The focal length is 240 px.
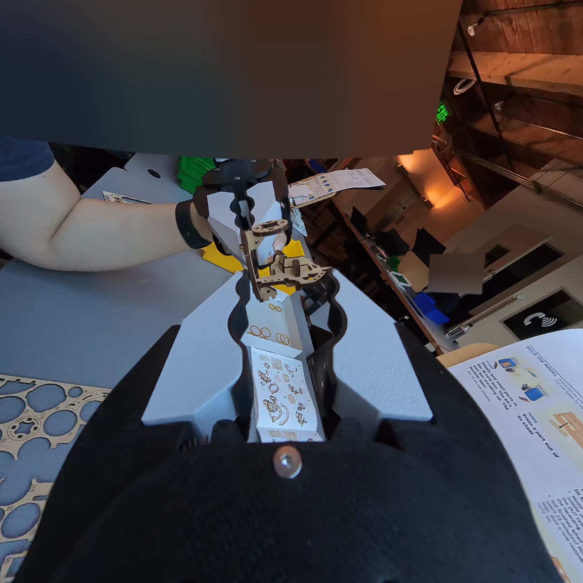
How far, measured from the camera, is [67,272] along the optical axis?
36.2 centimetres

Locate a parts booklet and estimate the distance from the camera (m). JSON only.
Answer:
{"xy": [284, 400], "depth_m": 0.459}

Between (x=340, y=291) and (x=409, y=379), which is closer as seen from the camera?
(x=409, y=379)

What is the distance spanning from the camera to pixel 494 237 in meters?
4.34

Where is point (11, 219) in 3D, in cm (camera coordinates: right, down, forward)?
(-31.8, -8.2, 27.7)

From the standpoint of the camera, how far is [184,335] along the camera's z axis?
3.45 inches

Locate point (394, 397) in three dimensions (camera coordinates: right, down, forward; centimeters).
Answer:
(2.8, 2.9, 6.7)

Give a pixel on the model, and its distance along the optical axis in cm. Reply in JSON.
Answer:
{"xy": [284, 268], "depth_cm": 15.1}

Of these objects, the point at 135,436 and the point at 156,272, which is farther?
the point at 156,272

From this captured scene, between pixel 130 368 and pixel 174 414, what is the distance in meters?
0.34

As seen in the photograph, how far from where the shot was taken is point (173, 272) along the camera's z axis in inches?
19.69

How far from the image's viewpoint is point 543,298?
3.40m

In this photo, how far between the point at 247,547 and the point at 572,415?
1.708 feet

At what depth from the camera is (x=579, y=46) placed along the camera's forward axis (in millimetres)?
2579

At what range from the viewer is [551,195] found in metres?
3.91

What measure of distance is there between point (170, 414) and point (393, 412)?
57 millimetres

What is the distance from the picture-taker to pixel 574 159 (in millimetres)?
3394

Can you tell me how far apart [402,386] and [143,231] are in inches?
14.75
